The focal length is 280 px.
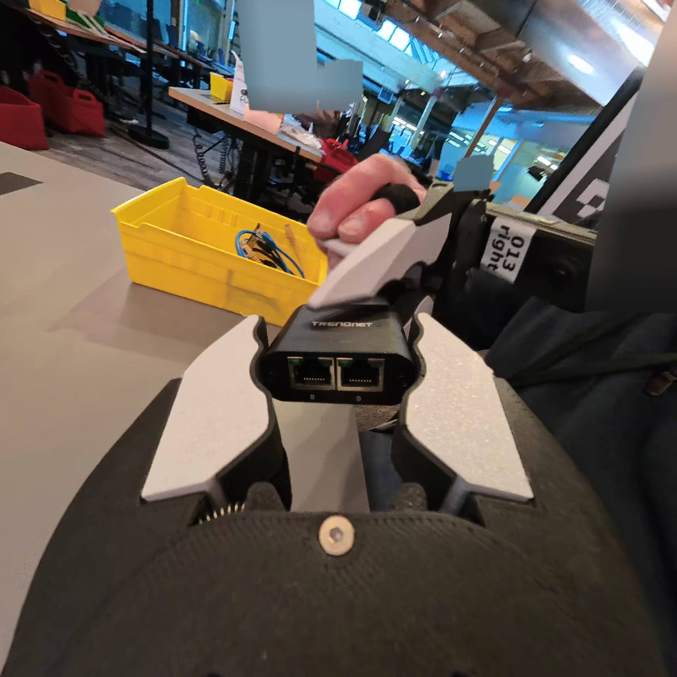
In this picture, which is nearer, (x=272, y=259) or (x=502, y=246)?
(x=502, y=246)

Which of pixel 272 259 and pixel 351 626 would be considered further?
pixel 272 259

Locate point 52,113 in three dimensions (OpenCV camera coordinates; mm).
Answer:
(-2345, -1850, 2330)

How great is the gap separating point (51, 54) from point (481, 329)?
12.426ft

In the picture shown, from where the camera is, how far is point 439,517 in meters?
0.051

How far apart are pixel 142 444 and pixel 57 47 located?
338.9 cm

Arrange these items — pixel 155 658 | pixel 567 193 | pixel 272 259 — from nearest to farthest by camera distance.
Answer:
pixel 155 658
pixel 272 259
pixel 567 193

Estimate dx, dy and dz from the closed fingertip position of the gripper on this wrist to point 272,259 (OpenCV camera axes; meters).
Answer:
(-0.123, -0.136, 0.384)

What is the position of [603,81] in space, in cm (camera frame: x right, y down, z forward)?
(312.7, -302.4, 334.8)

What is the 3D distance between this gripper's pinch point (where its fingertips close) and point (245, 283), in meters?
0.301

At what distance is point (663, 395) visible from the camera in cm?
19.4

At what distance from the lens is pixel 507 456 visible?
0.216ft

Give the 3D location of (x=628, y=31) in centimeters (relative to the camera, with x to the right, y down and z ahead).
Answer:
(284.1, -301.0, 278.3)

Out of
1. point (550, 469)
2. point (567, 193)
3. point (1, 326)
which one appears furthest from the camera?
point (567, 193)

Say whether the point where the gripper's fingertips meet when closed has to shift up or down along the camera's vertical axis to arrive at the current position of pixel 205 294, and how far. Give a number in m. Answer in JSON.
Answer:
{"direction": "up", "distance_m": 0.054}

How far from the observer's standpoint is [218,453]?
0.066 meters

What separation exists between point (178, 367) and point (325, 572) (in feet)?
1.136

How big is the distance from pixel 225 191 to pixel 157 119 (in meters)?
2.527

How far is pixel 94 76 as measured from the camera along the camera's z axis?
285.6 centimetres

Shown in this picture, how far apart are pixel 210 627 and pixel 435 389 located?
6.9 centimetres

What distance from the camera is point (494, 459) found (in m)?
0.065

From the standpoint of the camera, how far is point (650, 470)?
0.182 meters

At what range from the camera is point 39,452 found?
22.8 cm

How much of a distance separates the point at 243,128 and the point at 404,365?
5.783ft

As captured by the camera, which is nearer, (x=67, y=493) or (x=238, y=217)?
(x=67, y=493)

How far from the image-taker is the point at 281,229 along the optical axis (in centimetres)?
55.1

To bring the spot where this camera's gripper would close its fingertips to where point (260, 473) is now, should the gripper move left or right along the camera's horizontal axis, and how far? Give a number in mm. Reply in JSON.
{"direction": "left", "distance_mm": 20}
